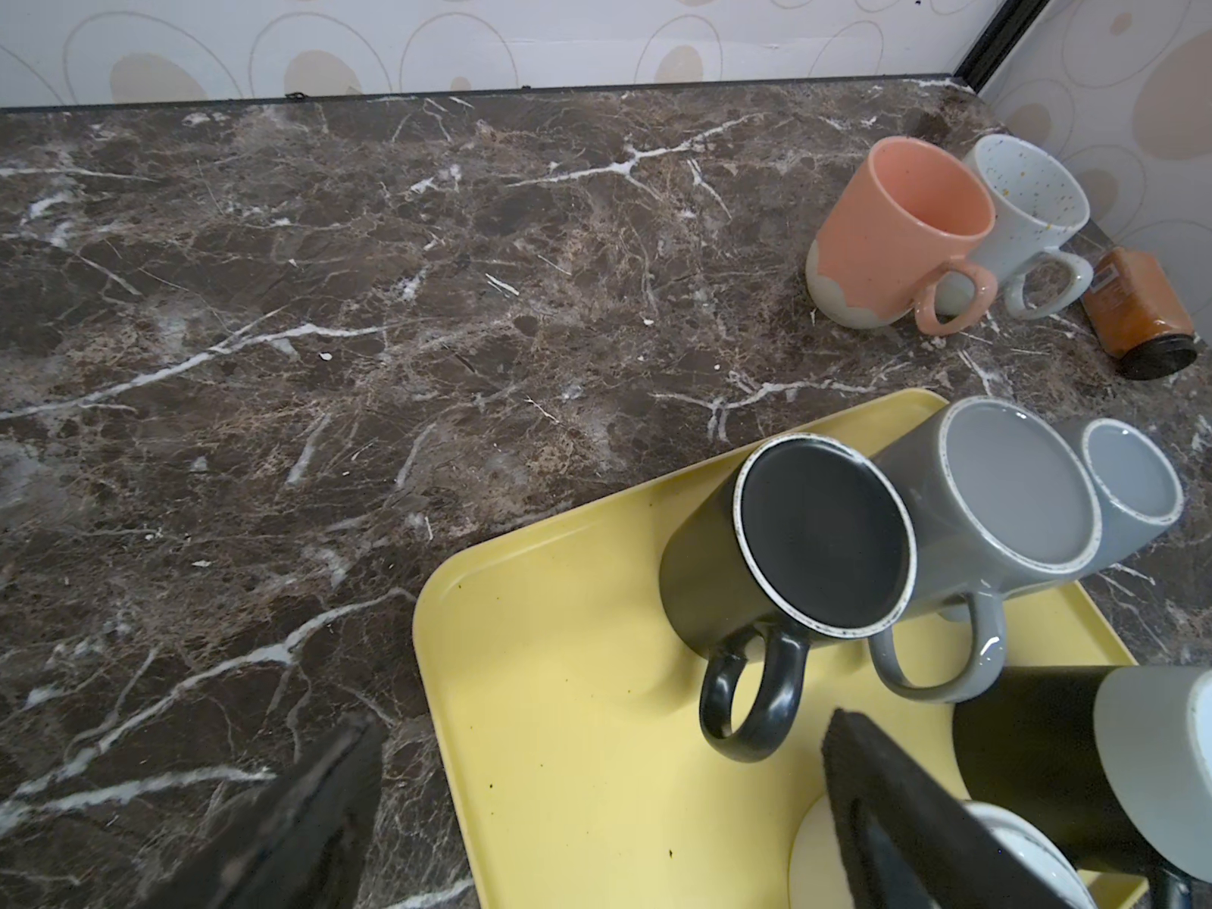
farther one between the orange mug and the white cup at pixel <816, 866> ... The orange mug
gripper opening for the orange mug ... 4.5 in
the white cup at pixel <816, 866> ↔ the orange mug at pixel <897, 232> distance ... 12.9 in
